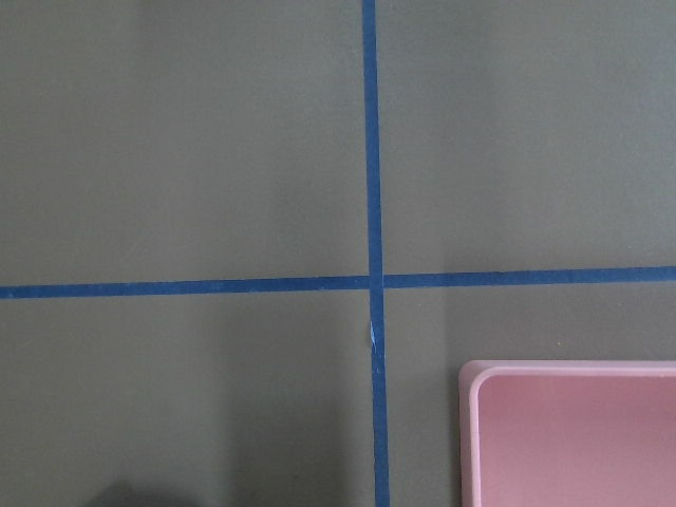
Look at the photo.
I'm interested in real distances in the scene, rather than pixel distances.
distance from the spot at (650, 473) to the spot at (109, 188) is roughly 45.0 cm
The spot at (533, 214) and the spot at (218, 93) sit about 26.1 cm from each other.
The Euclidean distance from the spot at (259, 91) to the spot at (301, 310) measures 17.6 cm.
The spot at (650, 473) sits 33.3 cm from the camera.
